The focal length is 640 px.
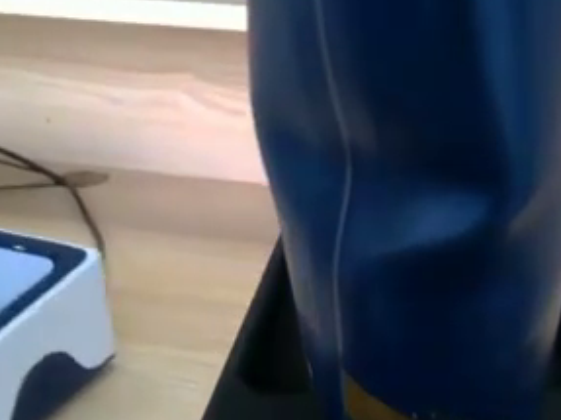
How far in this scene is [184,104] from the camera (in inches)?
24.76

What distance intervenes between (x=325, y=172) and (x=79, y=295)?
0.298m

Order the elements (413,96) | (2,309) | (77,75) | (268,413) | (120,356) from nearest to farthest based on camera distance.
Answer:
(413,96) < (268,413) < (2,309) < (120,356) < (77,75)

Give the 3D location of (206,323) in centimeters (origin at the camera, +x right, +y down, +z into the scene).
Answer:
(-4.5, 7.2, 40.9)

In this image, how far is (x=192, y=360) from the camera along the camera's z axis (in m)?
0.373

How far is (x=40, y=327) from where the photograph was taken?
1.005ft

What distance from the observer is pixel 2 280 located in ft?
1.065

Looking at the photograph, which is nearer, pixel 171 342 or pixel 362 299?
pixel 362 299

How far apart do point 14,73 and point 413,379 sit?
2.204ft

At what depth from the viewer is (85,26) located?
2.028 feet

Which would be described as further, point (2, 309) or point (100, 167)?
point (100, 167)

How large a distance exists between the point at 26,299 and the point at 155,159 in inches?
14.21

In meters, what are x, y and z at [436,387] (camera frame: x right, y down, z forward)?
(0.015, 0.017, 0.059)

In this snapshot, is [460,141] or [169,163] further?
[169,163]

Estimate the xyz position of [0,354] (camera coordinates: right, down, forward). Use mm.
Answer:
(-118, 62, 286)

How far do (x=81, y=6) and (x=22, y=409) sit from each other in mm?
321

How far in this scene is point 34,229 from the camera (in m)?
0.551

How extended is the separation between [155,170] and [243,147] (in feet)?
0.317

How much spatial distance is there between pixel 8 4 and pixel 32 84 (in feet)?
0.482

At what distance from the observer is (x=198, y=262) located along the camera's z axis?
19.18 inches

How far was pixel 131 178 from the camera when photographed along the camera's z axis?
64.4 cm

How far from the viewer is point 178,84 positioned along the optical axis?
2.042ft

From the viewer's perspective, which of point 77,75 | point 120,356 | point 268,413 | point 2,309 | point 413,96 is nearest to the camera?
point 413,96
